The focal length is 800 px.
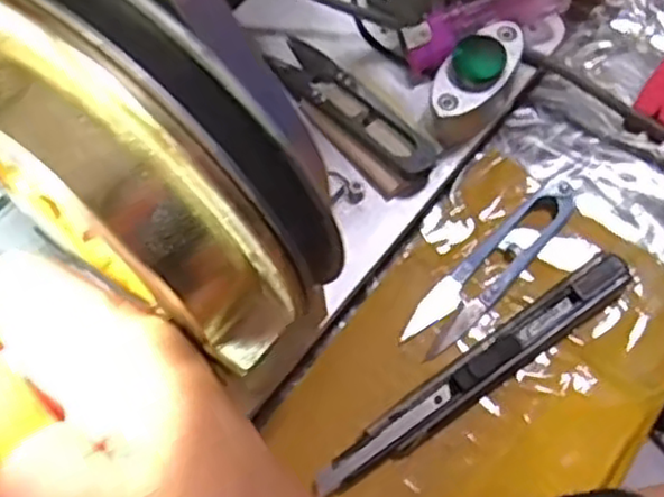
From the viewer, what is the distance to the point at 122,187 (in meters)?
0.170

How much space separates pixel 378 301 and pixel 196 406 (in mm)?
176

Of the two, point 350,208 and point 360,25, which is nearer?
point 350,208

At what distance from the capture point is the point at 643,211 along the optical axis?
374 mm

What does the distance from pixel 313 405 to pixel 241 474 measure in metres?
0.145

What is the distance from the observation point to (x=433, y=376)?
0.327 metres

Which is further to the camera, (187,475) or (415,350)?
(415,350)

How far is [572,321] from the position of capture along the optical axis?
340mm

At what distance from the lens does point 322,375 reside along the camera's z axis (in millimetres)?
342

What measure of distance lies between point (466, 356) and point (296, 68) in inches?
6.27

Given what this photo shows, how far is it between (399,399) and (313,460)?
43 mm

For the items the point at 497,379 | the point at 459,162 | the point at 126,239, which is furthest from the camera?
the point at 459,162

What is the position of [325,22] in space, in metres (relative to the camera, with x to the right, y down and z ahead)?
(-0.003, -0.112, 0.397)

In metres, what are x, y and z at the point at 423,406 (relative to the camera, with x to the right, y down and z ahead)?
(0.037, 0.064, 0.322)

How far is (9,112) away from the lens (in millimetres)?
169

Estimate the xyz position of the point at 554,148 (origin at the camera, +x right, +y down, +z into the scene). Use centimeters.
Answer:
(10.6, -4.8, 38.2)

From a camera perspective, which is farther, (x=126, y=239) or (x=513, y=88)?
(x=513, y=88)

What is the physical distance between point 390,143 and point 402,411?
12.0 cm

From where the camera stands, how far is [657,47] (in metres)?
0.410

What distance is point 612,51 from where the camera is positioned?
41.1 cm

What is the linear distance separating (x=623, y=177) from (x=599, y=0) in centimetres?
10.8

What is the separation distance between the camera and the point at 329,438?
1.064 ft

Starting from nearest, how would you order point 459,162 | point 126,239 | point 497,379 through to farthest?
point 126,239
point 497,379
point 459,162
